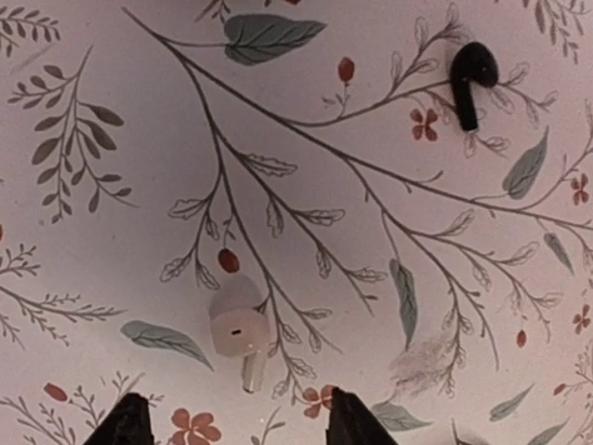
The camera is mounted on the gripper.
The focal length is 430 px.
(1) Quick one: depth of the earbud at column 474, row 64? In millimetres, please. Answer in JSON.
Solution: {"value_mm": 125}
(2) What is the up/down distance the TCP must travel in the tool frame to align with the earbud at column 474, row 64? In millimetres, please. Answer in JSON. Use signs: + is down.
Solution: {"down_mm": -74}
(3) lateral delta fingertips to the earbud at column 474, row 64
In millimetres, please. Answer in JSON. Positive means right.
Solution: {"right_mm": 79}
